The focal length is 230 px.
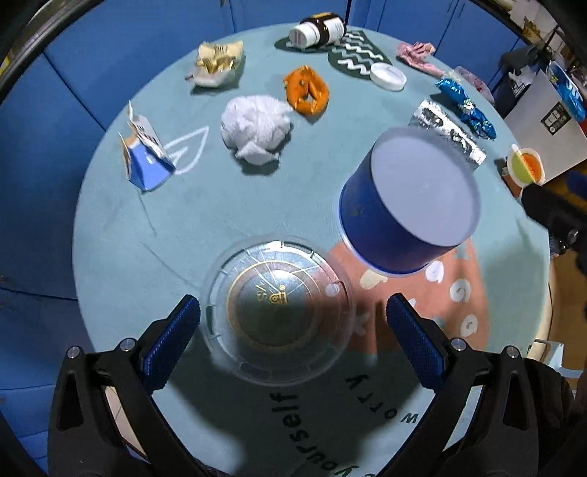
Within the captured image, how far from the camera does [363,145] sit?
0.533ft

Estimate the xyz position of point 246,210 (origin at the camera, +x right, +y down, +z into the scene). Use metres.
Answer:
(-0.030, -0.017, 0.147)

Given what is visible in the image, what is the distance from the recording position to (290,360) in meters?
0.121

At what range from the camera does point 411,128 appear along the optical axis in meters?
0.110

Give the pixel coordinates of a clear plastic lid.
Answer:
(277, 310)

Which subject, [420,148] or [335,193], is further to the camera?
[335,193]

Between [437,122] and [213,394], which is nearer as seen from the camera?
[213,394]

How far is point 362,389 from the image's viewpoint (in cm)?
11.5

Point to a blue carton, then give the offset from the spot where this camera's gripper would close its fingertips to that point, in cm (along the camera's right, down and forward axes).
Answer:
[143, 161], offset (-12.9, -9.9, 2.8)

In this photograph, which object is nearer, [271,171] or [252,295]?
[252,295]

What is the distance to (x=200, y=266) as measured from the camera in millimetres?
137

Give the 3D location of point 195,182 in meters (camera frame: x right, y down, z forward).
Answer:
(-0.072, -0.039, 0.154)

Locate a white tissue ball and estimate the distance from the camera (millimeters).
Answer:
(255,127), 131 millimeters

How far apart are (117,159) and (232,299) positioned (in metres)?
0.182

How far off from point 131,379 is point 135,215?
139 millimetres

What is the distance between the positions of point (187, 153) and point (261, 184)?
0.072 meters

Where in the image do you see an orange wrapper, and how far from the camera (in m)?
(306,90), 0.170 m

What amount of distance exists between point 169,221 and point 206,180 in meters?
0.040

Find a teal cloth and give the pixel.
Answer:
(121, 228)

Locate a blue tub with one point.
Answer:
(407, 209)

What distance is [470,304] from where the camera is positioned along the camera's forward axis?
127mm

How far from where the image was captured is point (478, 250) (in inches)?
5.45

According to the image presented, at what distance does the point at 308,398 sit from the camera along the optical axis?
4.48 inches
